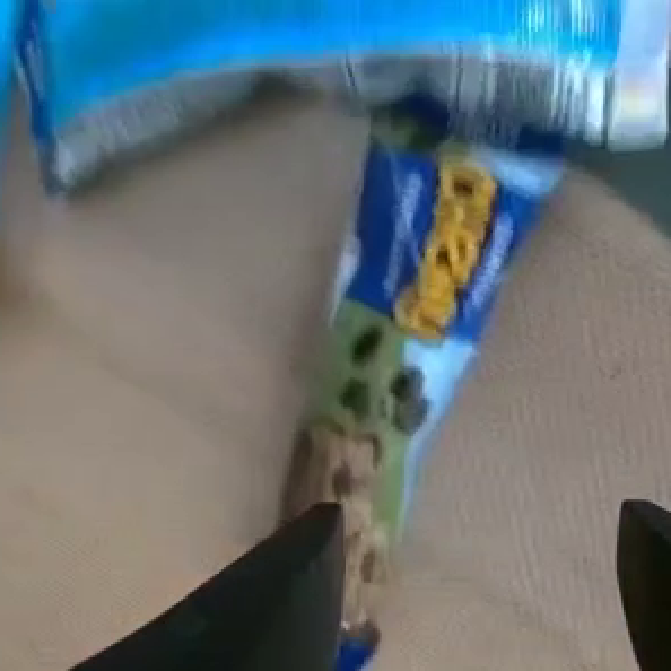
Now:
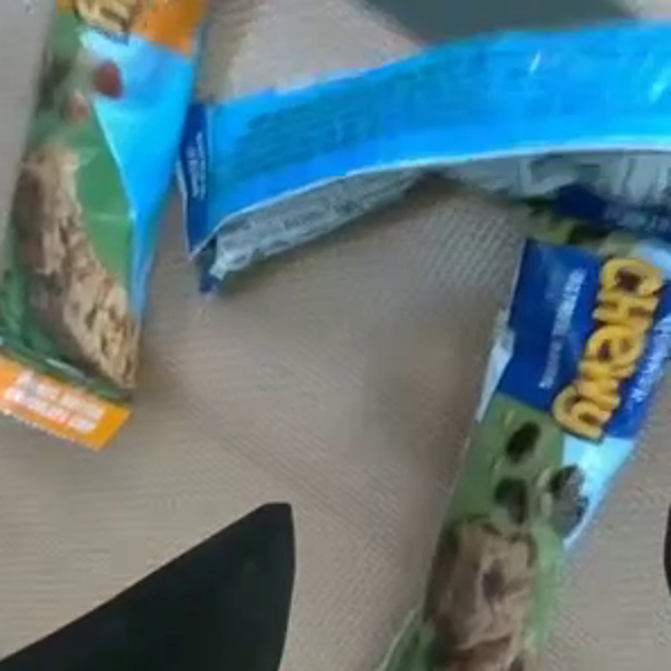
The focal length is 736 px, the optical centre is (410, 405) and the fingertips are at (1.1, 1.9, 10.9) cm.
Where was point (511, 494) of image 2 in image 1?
[358, 396]
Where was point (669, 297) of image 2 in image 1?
[503, 202]
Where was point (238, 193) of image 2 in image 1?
[78, 90]
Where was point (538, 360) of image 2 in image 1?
[382, 265]
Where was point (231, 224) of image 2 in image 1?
[74, 124]
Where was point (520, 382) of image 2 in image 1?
[366, 288]
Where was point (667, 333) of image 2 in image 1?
[502, 238]
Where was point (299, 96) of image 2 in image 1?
out of view
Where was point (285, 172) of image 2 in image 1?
[124, 70]
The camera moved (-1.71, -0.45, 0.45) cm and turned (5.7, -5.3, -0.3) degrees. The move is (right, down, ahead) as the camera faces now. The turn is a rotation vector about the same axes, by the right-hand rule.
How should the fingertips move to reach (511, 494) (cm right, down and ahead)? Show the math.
In image 1: (358, 396)
Lens distortion: small
With the camera's turn undone = (358, 396) rotated by (-5.7, 5.3, 0.3) degrees = (426, 469)
Disparity in x = 426 - 511 = -85 px
Pixels from centre = 426 - 410 = 16 px
Depth = (focal length · move right - pixels from centre · move ahead) / disparity = (736 · (-1.71) - 16 · 0.45) / (-85) = (-1258.56 - 7.2) / (-85) = -1265.76 / (-85) = 14.9 cm
Right of the camera = (x - centre x) · depth / focal length = (511 - 410) · 14.9 / 736 = 2.0 cm
Down from the camera = (y - centre y) · depth / focal length = (494 - 405) · 14.9 / 736 = 1.8 cm
Offset = (right, down, depth) - fingertips = (2.0, 1.8, 14.9) - (1.1, 1.9, 10.9) = (0.9, -0.1, 4.0) cm
Would the fingertips close on that exact spot? no
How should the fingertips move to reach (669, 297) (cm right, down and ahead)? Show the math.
In image 1: (503, 202)
Lens distortion: small
With the camera's turn undone = (503, 202) rotated by (-5.7, 5.3, 0.3) degrees = (571, 277)
Disparity in x = 571 - 669 = -98 px
Pixels from centre = 571 - 410 = 161 px
Depth = (focal length · move right - pixels from centre · move ahead) / disparity = (736 · (-1.71) - 161 · 0.45) / (-98) = (-1258.56 - 72.45) / (-98) = -1331.01 / (-98) = 13.6 cm
Right of the camera = (x - centre x) · depth / focal length = (669 - 410) · 13.6 / 736 = 4.8 cm
Down from the camera = (y - centre y) · depth / focal length = (297 - 405) · 13.6 / 736 = -2.0 cm
Offset = (right, down, depth) - fingertips = (4.8, -2.0, 13.6) - (1.1, 1.9, 10.9) = (3.7, -3.9, 2.7) cm
Would the fingertips close on that exact spot? no
